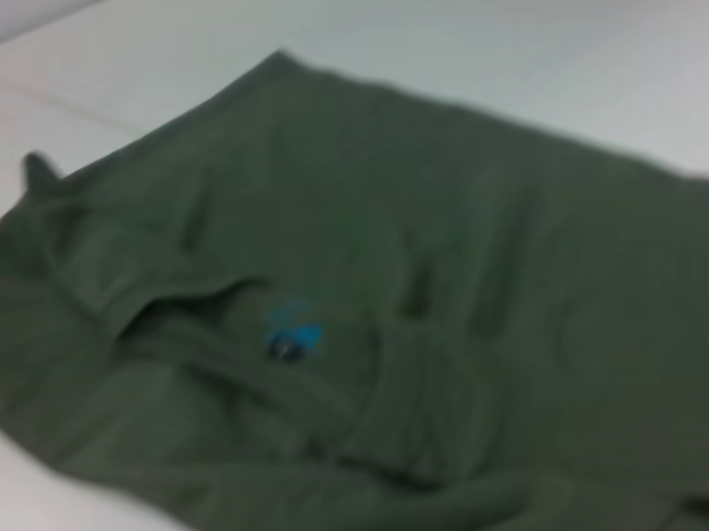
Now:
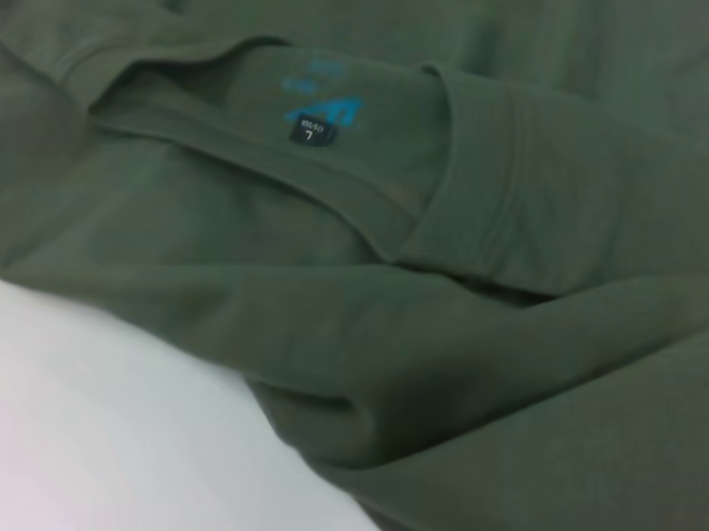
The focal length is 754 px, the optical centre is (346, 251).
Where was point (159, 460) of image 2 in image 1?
out of view
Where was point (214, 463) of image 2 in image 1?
out of view
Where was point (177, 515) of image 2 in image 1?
out of view
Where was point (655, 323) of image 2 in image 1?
[536, 513]
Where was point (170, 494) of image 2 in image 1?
out of view
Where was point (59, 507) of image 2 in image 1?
out of view
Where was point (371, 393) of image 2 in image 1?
out of view
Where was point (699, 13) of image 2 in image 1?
[589, 250]
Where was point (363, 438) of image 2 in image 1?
out of view
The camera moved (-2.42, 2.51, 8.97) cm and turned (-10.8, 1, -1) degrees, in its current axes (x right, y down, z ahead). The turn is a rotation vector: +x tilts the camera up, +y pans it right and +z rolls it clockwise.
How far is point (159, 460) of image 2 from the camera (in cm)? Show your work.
Match in image 1: out of view, so can't triangulate
Depth ≈ 22.9 cm
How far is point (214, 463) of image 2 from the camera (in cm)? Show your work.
Match in image 1: out of view, so can't triangulate
Depth ≈ 22.6 cm
